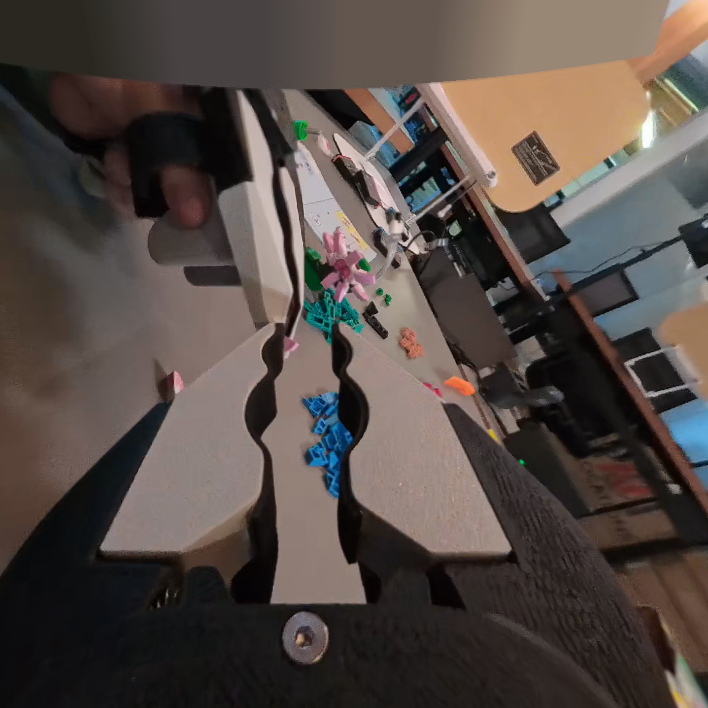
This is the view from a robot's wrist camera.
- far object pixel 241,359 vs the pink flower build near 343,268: The pink flower build near 343,268
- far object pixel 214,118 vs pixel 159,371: Pixel 159,371
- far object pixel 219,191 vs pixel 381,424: Pixel 219,191
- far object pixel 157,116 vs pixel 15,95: Pixel 15,95
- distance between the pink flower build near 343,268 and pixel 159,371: 18.0 centimeters
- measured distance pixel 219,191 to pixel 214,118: 2.5 centimeters
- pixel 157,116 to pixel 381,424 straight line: 14.2 centimeters
